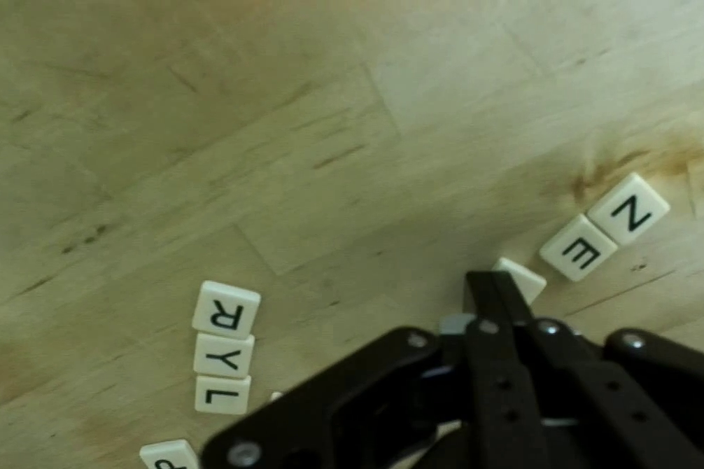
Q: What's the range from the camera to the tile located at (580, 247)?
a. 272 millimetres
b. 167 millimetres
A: b
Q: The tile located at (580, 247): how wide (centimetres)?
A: 1.9 centimetres.
